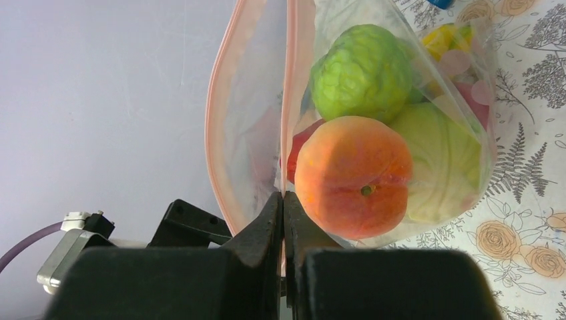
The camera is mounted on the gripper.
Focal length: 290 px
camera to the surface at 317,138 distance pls About 15.4 cm.
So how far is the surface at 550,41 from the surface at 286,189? About 29.2 cm.
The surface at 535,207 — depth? About 26.7 cm.
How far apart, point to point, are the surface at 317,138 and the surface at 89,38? About 56.0 cm.
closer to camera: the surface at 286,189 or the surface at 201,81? The surface at 286,189.
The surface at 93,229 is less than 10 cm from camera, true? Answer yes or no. No.
